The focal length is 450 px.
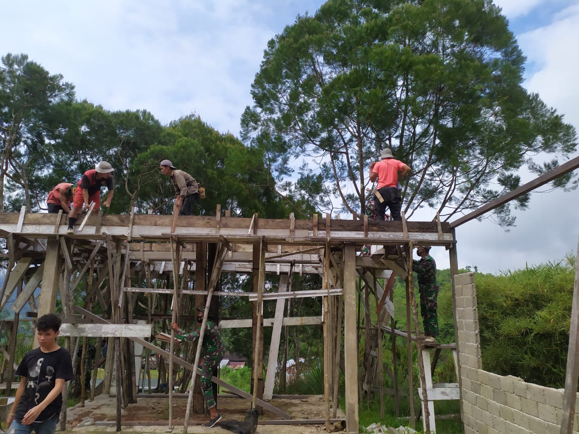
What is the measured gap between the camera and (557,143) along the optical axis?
32.1 ft

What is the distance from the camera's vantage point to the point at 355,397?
657 cm

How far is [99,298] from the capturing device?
845cm

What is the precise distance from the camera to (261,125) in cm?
1188

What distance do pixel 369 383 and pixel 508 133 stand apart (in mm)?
6344

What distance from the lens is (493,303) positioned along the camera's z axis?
8164mm

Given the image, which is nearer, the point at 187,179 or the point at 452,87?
the point at 187,179

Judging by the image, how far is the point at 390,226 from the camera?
7156mm

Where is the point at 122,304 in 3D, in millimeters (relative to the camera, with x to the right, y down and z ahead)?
(-3069, 1611, 8273)

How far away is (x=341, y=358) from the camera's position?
1181 cm

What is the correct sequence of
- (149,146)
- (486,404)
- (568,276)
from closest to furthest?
(486,404), (568,276), (149,146)

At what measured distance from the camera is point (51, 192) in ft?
25.7

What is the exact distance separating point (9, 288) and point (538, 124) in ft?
36.1

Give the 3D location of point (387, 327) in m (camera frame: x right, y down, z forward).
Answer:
(2.15, 2.40, 9.80)

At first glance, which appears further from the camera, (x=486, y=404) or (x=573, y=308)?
(x=486, y=404)

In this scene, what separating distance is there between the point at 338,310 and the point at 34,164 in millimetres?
10406

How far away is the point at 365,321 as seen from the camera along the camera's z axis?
988 cm

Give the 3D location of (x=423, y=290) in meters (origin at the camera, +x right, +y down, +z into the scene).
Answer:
(2.41, 1.33, 8.12)

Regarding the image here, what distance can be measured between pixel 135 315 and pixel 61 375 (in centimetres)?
621

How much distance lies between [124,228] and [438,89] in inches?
290

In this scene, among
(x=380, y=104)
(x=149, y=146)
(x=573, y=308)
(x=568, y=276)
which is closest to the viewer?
(x=573, y=308)

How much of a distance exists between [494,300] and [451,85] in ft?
15.5
